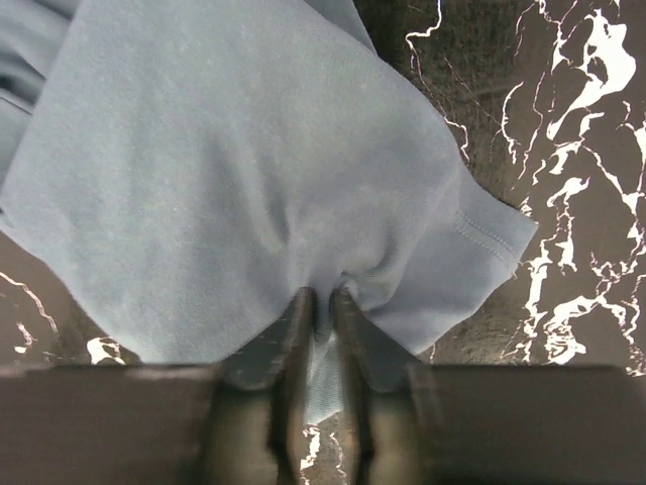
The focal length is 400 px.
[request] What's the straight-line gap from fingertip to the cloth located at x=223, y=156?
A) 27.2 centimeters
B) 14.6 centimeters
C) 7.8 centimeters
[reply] C
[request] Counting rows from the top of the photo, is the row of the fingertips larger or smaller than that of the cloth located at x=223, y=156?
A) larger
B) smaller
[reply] A
